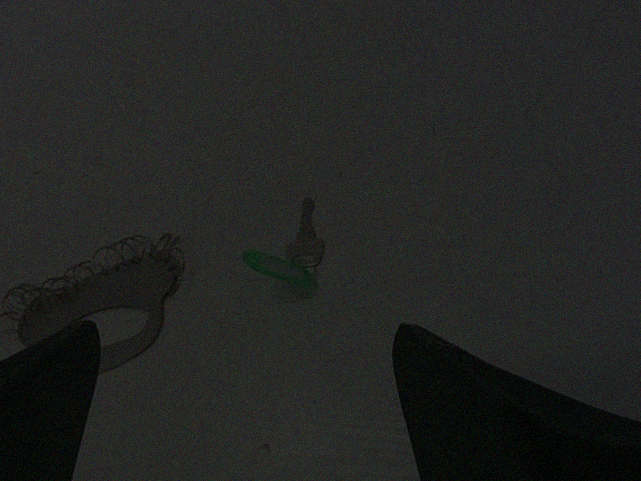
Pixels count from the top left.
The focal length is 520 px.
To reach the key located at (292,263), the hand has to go right.
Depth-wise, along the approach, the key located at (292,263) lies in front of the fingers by 12.6 centimeters.
